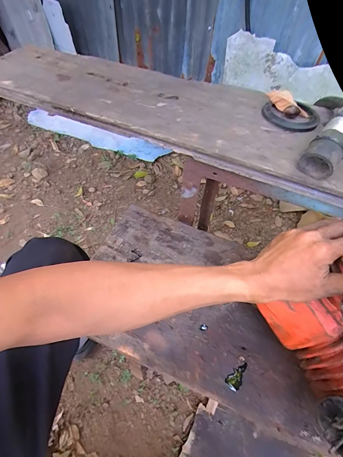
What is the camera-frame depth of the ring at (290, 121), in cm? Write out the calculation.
Opposite edges: (263, 116), (319, 116)
Actual size parallel to the image plane: about 11.1 cm
Size in pixels = 319 - 263 = 56 px
Focal length: about 270 px
Depth = focal length * actual size / size in pixels = 270 * 11.1 / 56 = 53.5 cm
